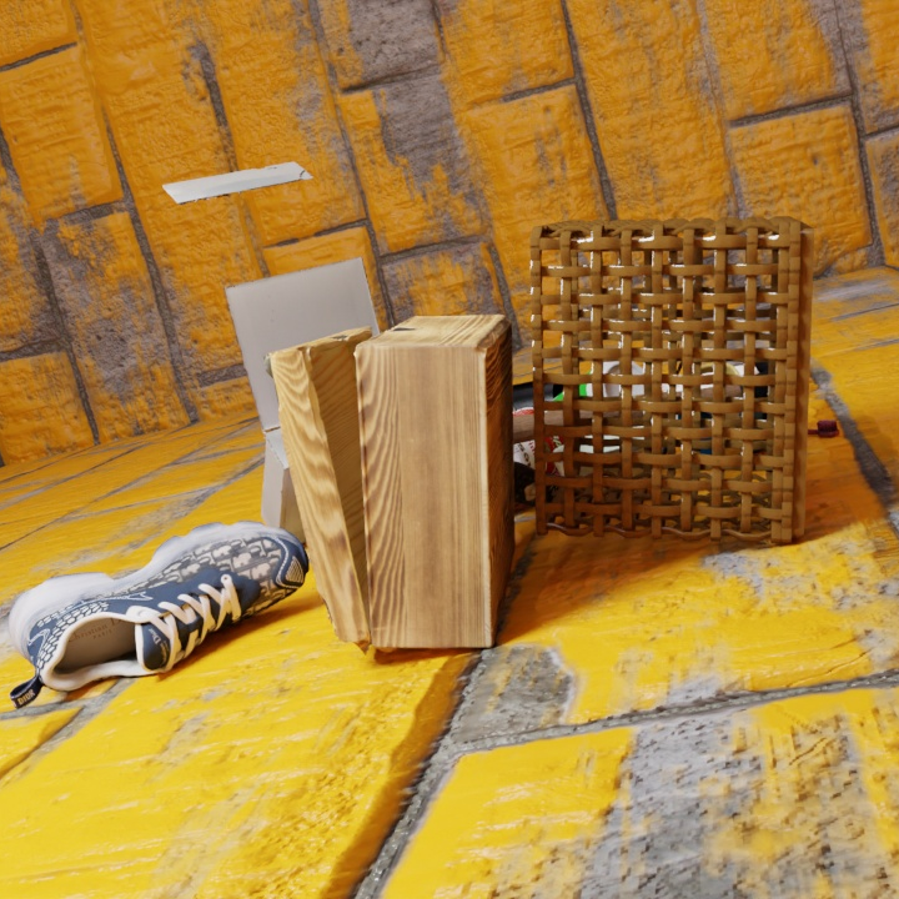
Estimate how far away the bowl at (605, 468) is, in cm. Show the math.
Edge pixels: (544, 468), (650, 468)
Real size ≈ 11.2 cm
Apparent size = 650 − 544 = 106 px
Focal length ≈ 1150 px
Depth = focal length × real size / apparent size = 1150 × 11.2 / 106 = 121.5 cm
